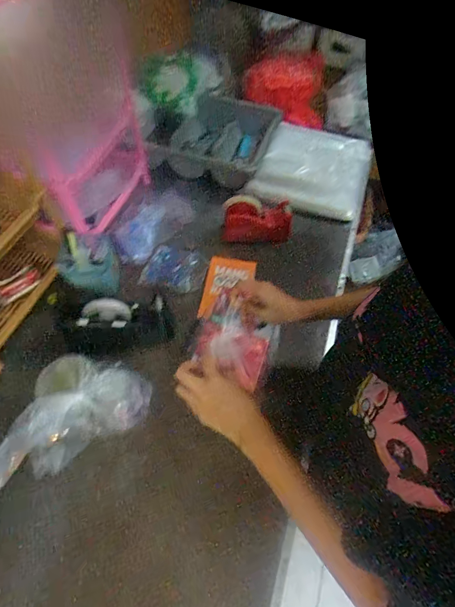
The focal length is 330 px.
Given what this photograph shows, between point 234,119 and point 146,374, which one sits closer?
point 146,374

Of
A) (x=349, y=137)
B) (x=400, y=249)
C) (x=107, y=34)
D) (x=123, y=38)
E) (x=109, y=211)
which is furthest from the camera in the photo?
(x=400, y=249)

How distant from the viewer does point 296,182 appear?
845mm

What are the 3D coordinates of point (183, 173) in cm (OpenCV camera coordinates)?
(-11.4, -33.3, 85.4)

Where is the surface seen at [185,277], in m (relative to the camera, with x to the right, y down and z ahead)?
(-0.091, -0.055, 0.718)

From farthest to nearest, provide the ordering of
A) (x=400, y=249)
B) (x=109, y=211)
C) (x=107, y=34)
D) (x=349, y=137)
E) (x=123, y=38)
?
(x=400, y=249) → (x=349, y=137) → (x=109, y=211) → (x=123, y=38) → (x=107, y=34)

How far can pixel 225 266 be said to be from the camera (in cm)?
74.8

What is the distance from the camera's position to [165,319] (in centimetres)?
64.3

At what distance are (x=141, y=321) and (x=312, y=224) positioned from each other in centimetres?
49.4

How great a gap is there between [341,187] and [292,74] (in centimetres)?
37.8

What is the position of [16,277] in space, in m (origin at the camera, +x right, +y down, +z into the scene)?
(-0.421, -0.053, 0.663)

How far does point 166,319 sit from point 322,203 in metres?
0.498

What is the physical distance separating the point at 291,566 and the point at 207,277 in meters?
0.517

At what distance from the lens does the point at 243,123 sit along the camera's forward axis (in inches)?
37.46

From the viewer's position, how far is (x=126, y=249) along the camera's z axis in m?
0.730

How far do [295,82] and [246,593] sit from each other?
1.155 meters

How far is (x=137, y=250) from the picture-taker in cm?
74.4

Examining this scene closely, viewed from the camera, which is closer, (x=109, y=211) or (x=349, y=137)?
(x=109, y=211)

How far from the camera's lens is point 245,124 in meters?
0.961

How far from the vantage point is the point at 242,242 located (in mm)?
766

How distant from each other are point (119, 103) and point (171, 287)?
16.71 inches

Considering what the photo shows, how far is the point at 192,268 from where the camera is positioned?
732 mm

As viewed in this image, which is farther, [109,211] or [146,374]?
[109,211]
